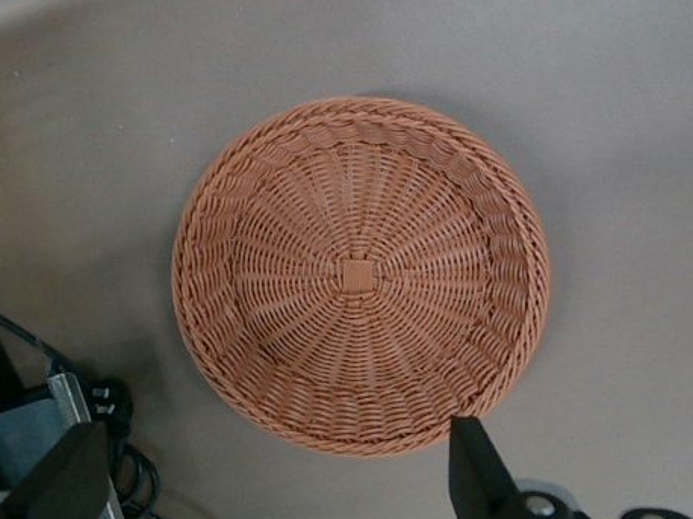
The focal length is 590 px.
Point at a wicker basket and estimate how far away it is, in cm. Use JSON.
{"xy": [360, 280], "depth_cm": 49.8}
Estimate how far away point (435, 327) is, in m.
0.51
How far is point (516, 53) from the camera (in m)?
0.46
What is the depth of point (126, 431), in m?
0.54
